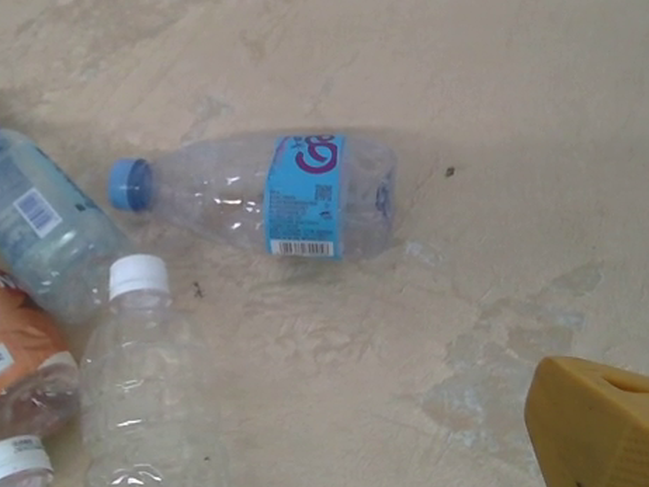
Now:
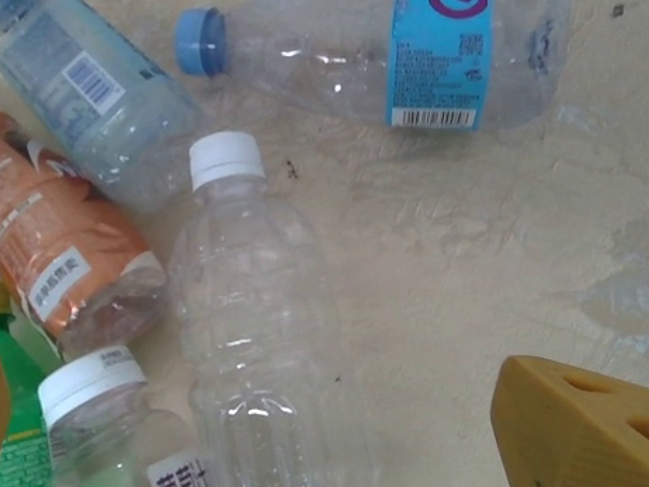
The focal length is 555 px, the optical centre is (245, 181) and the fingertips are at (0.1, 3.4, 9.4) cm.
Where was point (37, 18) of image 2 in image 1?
[0, 161]
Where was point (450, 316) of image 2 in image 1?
[318, 416]
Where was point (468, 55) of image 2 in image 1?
[321, 200]
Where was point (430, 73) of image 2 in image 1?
[294, 213]
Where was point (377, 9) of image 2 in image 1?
[260, 164]
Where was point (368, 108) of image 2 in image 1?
[259, 241]
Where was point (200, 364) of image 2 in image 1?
[94, 445]
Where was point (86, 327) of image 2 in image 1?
[4, 416]
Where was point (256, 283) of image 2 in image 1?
[147, 375]
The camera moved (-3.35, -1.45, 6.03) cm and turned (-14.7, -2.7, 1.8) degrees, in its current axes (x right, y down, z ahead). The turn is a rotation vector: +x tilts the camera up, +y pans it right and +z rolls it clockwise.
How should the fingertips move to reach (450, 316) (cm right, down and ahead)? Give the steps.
Same point in image 1: (318, 416)
Lens distortion: small
Without the rotation = (318, 416) rotated by (14.7, 2.7, -1.8) degrees = (344, 260)
Disparity in x = 344 - 450 = -106 px
Pixels from centre = 344 - 245 = 99 px
Depth = (focal length × move right - pixels from centre × move ahead) / disparity = (555 × (-3.35) - 99 × 6.03) / (-106) = (-1859.25 - 596.97) / (-106) = -2456.22 / (-106) = 23.2 cm
Right of the camera = (x - centre x) × depth / focal length = (450 - 245) × 23.2 / 555 = 8.6 cm
Down from the camera = (y - centre y) × depth / focal length = (316 - 181) × 23.2 / 555 = 5.6 cm
From the fingertips = (right, down, depth) - fingertips = (8.6, 5.6, 23.2) - (0.1, 3.4, 9.4) = (8.5, 2.2, 13.8) cm
Is that point where the fingertips would close? no
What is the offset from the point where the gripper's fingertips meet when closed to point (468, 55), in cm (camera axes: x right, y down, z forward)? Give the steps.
Same point in image 1: (321, 200)
Lens distortion: small
Without the rotation = (321, 200) rotated by (14.7, 2.7, -1.8) degrees = (349, 52)
Disparity in x = 349 - 468 = -119 px
Pixels from centre = 349 - 245 = 104 px
Depth = (focal length × move right - pixels from centre × move ahead) / disparity = (555 × (-3.35) - 104 × 6.03) / (-119) = (-1859.25 - 627.12) / (-119) = -2486.37 / (-119) = 20.9 cm
Right of the camera = (x - centre x) × depth / focal length = (468 - 245) × 20.9 / 555 = 8.4 cm
Down from the camera = (y - centre y) × depth / focal length = (55 - 181) × 20.9 / 555 = -4.7 cm
From the fingertips = (right, down, depth) - fingertips = (8.4, -4.7, 20.9) - (0.1, 3.4, 9.4) = (8.3, -8.1, 11.5) cm
Is that point where the fingertips would close? no
